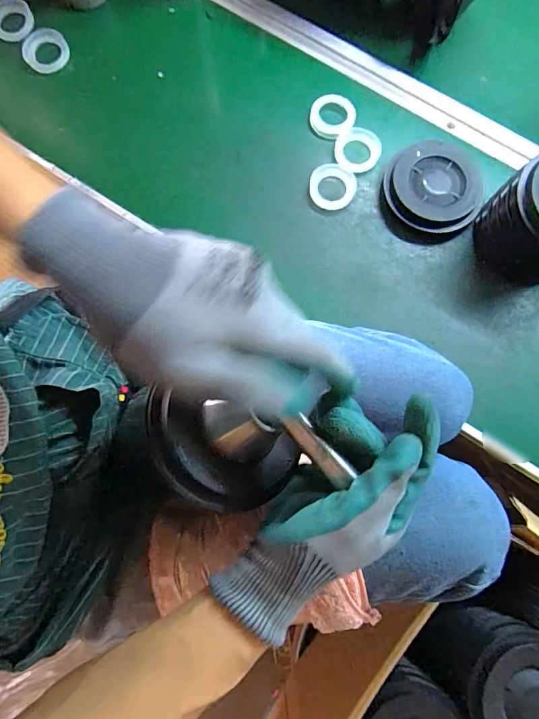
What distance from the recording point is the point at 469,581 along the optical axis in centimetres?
33.1

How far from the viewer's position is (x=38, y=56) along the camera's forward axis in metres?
0.57

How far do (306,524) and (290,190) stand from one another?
1.389ft

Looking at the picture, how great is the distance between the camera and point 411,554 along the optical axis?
320 mm

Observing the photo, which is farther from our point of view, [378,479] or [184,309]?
[378,479]

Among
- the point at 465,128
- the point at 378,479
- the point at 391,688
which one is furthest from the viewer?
the point at 465,128

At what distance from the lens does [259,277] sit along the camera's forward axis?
0.720 feet

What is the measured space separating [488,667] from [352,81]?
2.330 feet

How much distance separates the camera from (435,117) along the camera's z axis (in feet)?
1.84

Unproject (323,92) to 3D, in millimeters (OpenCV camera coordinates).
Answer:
(72, -358, 570)

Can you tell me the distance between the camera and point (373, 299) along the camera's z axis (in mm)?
517

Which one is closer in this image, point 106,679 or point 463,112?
point 106,679

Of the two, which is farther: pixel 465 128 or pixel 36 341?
pixel 465 128

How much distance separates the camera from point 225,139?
573 millimetres

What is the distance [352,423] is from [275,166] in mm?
414

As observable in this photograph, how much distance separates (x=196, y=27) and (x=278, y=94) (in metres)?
0.16

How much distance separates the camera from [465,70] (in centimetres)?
61.0

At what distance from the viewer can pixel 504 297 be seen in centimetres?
52.0

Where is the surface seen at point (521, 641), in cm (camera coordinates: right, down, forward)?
(25.1, 28.1, 42.3)

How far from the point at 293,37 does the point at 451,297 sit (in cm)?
42.7

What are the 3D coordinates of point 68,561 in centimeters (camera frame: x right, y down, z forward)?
(-17.1, 17.2, 36.1)

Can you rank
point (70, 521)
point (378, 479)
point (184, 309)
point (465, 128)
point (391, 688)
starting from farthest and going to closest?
point (465, 128) > point (391, 688) > point (70, 521) > point (378, 479) > point (184, 309)

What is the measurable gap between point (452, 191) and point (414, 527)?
404 millimetres
